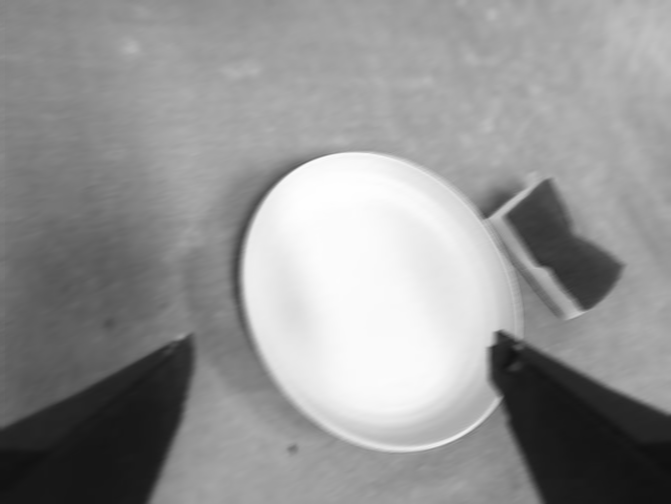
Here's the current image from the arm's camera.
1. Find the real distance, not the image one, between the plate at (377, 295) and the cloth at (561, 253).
16.0 cm
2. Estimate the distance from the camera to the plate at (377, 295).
32.7 cm
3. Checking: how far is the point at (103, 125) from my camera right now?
30.7 cm
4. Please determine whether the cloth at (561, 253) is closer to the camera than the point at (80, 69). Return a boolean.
False
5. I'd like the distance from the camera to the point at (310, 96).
38.4 cm
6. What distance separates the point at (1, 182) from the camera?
27.0 cm
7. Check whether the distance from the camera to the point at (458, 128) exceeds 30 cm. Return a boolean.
True
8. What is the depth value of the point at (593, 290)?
37.6 cm
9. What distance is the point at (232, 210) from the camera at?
31.8 cm
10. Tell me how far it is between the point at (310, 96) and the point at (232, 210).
12.8 cm
